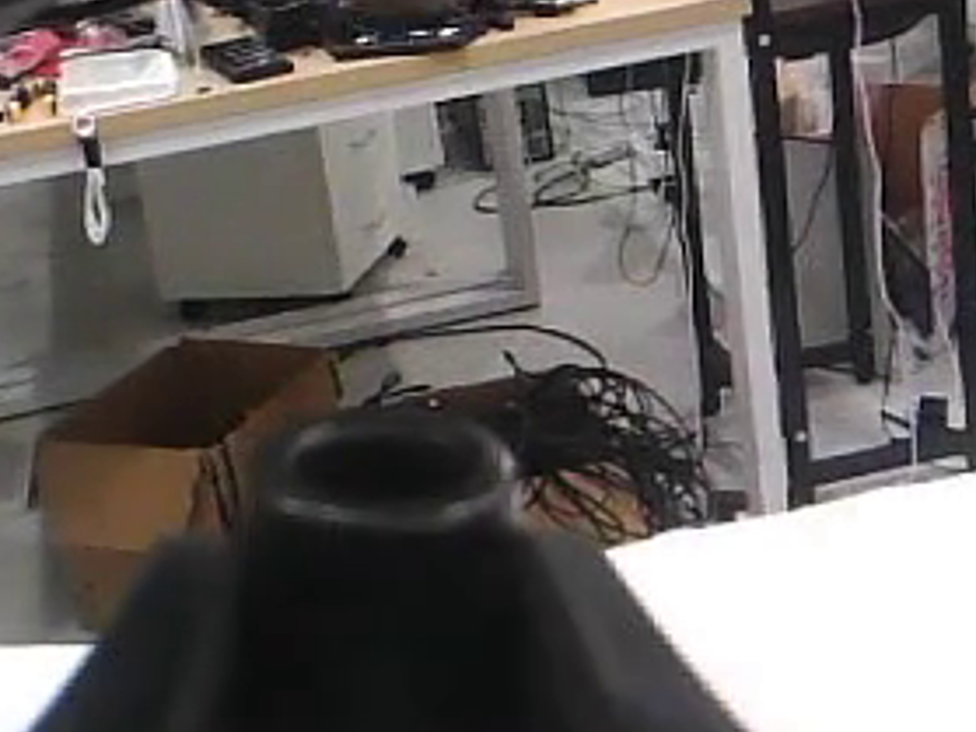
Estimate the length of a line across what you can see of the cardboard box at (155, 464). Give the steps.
True size ≈ 45.7 cm
Endpoints: (52, 548), (300, 348)
Size in pixels = √((300 − 52)² + (548 − 348)²) = 319 px
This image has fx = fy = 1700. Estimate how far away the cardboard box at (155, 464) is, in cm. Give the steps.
Distance = focal length × true size / size in pixels = 1700 × 45.7 / 319 = 243.5 cm
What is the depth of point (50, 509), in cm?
233.0
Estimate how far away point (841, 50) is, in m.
2.243
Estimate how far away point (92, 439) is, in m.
2.366
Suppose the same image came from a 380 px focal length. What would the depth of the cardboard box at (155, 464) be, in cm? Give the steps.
Distance = focal length × true size / size in pixels = 380 × 45.7 / 319 = 54.4 cm
